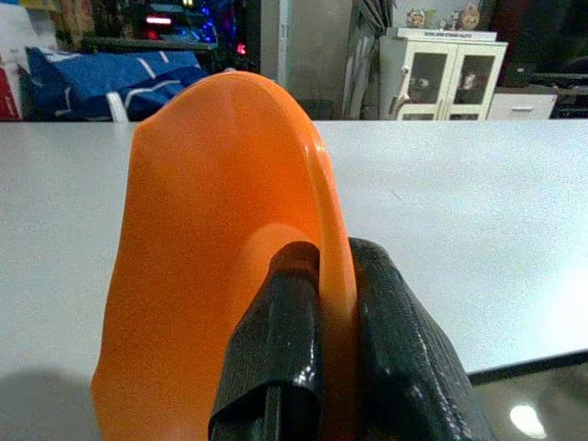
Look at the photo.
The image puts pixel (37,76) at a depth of 0.76 m.
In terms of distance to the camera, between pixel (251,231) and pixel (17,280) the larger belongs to pixel (17,280).
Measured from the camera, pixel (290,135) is 0.09 m away.
